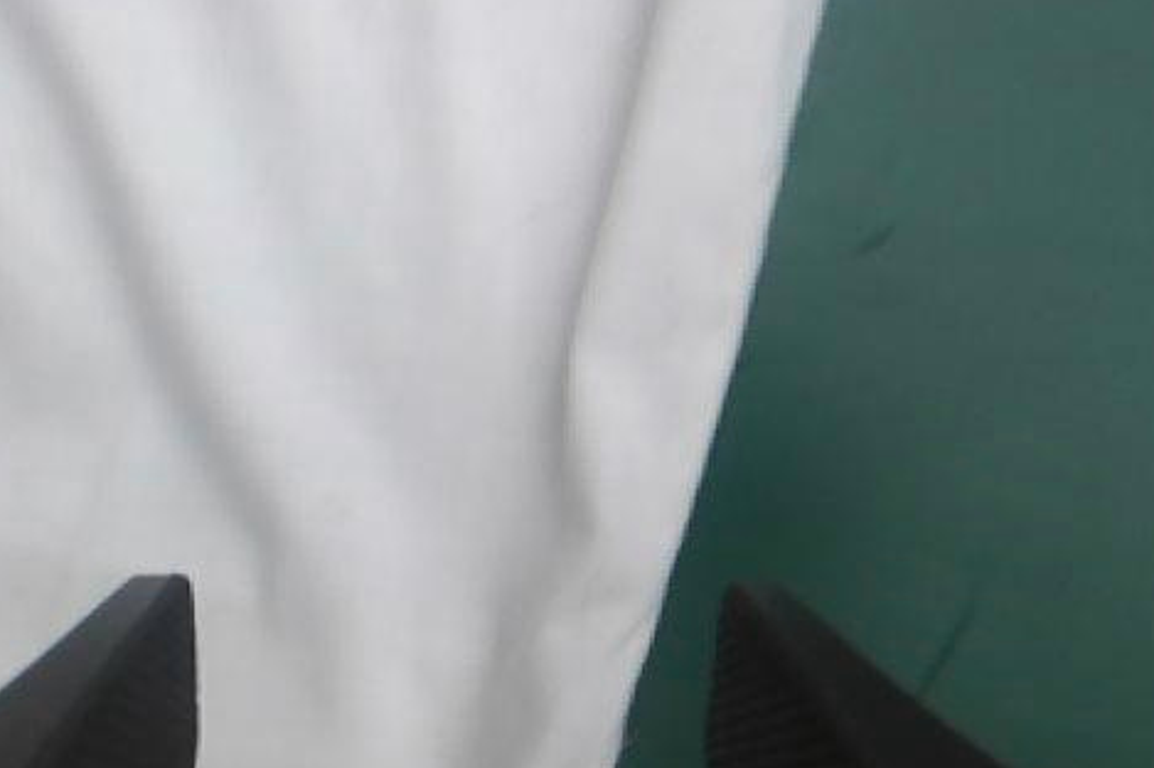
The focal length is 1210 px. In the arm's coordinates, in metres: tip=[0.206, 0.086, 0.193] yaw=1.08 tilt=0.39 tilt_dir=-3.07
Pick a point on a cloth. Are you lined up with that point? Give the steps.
Cloth: at (249, 200)
Where the gripper would land: (567, 497)
Error right in the picture ≈ -0.063 m
Error up in the picture ≈ 0.056 m
Picture right, in the arm's axes = (cos(yaw), sin(yaw)) = (cos(1.08), sin(1.08)) = (0.471, 0.882)
Picture up, in the arm's axes = (-sin(yaw), cos(yaw)) = (-0.882, 0.471)
Move = error right × picture right + error up × picture up = -0.063 × (0.471, 0.882) + 0.056 × (-0.882, 0.471) = (-0.079, -0.029) m
New position = tip + move = (0.206, 0.086) + (-0.079, -0.029) = (0.127, 0.057) m
Distance to move = √((-0.079)² + (-0.029)²) = 0.084 m
Lined up (within 0.02 m)? 0.084 ≥ 0.02, so no
